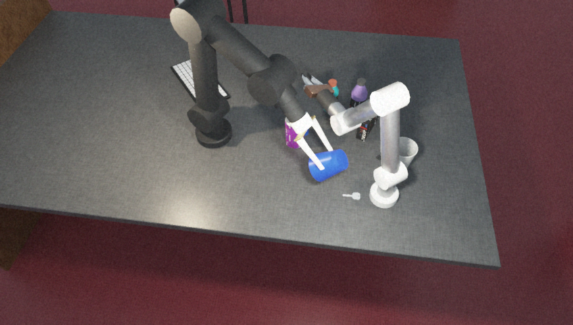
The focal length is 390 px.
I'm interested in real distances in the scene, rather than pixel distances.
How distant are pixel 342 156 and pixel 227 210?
40.4 cm

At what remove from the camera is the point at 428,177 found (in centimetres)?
132.8

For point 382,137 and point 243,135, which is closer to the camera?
point 382,137

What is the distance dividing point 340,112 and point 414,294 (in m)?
1.01

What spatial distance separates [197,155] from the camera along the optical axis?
1403mm

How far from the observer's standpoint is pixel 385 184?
116.1cm

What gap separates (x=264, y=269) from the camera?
1.87 m

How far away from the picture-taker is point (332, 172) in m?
1.18

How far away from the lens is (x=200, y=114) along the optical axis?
1295 mm

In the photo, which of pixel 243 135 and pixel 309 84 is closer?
pixel 309 84

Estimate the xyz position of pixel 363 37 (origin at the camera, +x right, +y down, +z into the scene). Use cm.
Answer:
(35.0, -56.8, 179.9)

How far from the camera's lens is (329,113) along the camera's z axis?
1289mm

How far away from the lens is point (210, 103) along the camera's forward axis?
1.27m

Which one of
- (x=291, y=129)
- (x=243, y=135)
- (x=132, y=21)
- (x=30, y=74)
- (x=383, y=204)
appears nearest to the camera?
(x=383, y=204)

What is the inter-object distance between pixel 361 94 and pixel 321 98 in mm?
161

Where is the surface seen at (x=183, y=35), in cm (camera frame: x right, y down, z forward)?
(-27.2, -33.5, 104.4)

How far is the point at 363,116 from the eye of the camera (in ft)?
3.69

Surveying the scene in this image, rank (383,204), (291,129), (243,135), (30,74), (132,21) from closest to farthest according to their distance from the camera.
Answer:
1. (383,204)
2. (291,129)
3. (243,135)
4. (30,74)
5. (132,21)

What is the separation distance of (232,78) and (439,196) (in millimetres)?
930

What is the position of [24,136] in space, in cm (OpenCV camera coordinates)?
(-97.7, -9.7, 147.3)

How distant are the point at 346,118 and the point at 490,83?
73.54 inches

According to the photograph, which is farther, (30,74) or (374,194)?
(30,74)

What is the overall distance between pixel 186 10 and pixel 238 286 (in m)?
1.27
